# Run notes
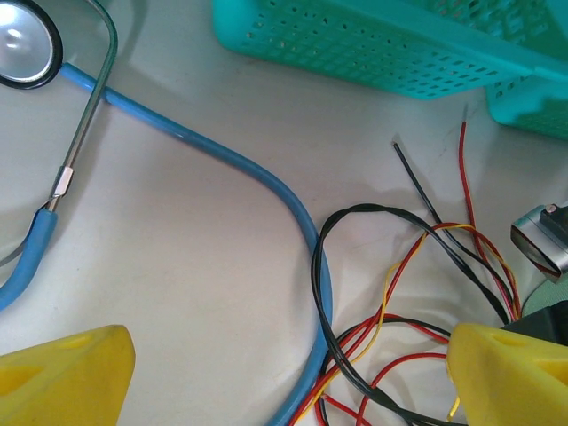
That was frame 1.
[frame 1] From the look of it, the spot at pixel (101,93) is 20.0 cm from the camera.
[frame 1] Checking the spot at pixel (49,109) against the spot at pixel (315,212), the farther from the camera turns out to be the spot at pixel (315,212).
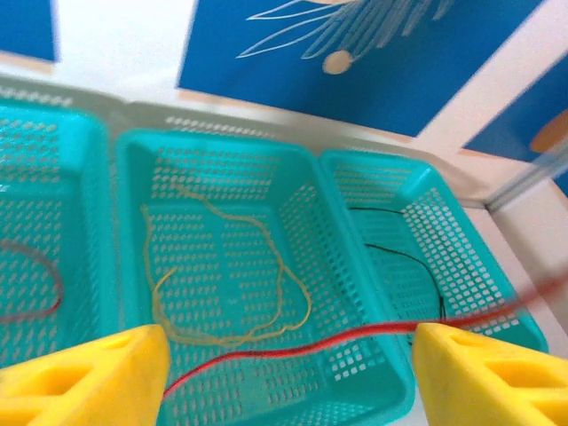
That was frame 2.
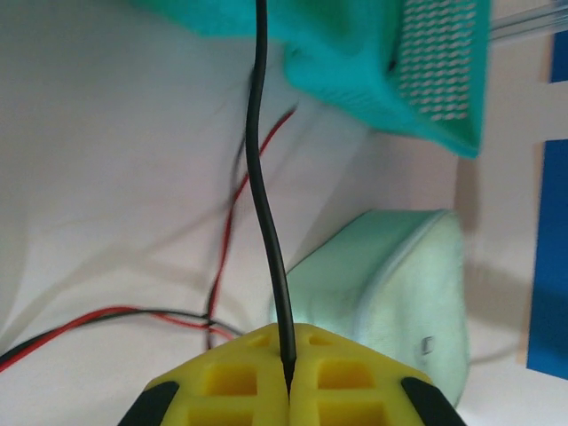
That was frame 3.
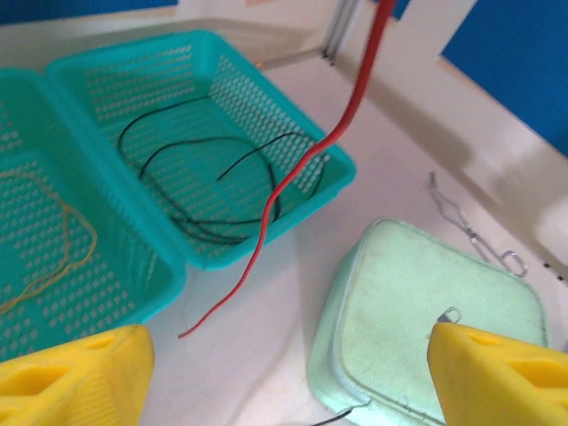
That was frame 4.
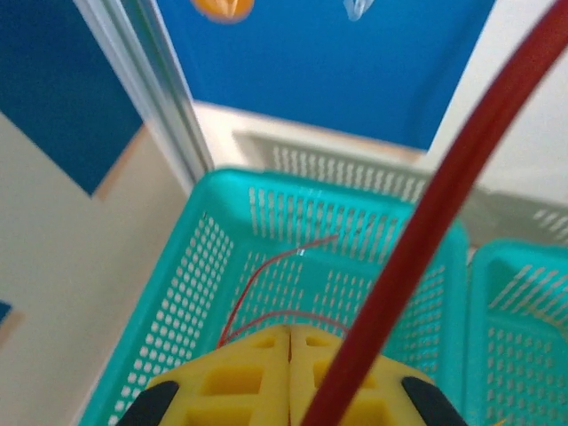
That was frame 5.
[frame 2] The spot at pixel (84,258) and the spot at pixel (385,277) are 42.7 cm apart.
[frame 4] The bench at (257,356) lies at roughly 40.5 cm from the camera.
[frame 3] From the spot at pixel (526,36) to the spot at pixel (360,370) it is 85.2 cm.
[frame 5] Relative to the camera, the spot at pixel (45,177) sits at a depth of 27.7 cm.
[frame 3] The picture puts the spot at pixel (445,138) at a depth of 30.1 cm.
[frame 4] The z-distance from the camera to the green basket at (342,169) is 47.5 cm.
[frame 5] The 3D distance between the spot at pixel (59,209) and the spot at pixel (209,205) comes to 13.2 cm.
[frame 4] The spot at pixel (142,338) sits 9.0 cm from the camera.
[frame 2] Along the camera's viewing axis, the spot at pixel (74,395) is 6.1 cm out.
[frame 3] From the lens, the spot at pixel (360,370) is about 7.1 cm away.
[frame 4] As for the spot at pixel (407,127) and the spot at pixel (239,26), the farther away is the spot at pixel (407,127).
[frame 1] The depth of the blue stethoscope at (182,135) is 21.6 cm.
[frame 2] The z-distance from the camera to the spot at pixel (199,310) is 40.5 cm.
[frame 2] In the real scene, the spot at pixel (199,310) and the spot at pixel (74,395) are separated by 35.9 cm, point to point.
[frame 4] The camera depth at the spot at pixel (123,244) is 39.0 cm.
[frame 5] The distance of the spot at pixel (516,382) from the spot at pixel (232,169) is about 35.1 cm.
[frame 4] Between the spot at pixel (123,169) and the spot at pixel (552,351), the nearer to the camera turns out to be the spot at pixel (552,351).
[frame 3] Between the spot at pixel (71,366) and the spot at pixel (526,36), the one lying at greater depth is the spot at pixel (526,36).
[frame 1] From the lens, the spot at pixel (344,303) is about 23.9 cm away.
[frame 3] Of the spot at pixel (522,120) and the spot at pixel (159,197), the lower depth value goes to the spot at pixel (159,197).
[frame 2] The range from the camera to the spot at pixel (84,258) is 33.2 cm.
